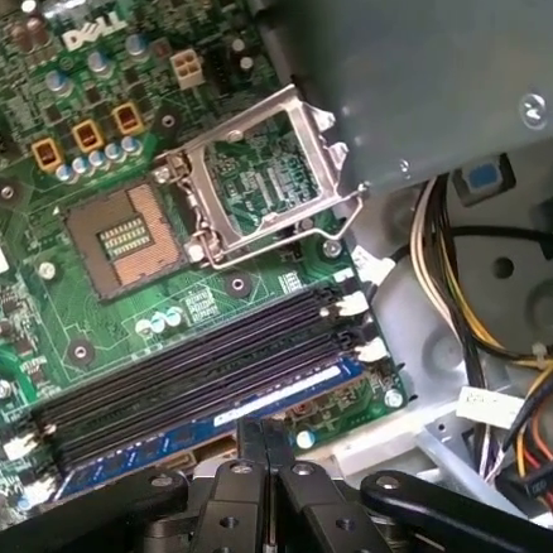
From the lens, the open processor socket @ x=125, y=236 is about 21 cm away.
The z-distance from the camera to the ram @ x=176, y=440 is 20 cm.
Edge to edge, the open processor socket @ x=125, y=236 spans 4 cm.
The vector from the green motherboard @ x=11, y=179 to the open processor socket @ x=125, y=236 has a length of 5 cm.
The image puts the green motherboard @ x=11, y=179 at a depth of 21 cm.
